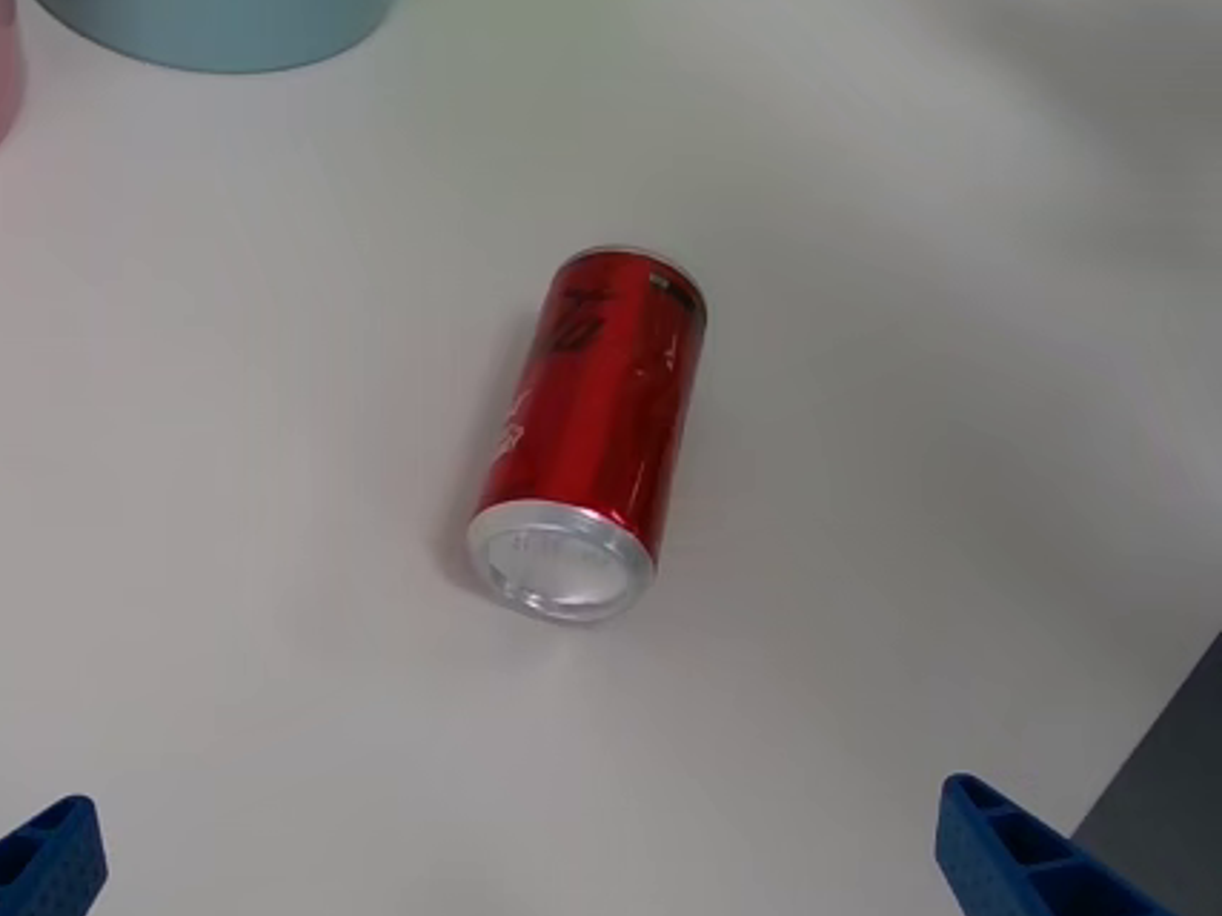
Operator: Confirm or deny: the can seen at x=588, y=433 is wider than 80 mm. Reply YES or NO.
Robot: NO
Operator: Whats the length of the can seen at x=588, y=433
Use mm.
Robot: About 113 mm
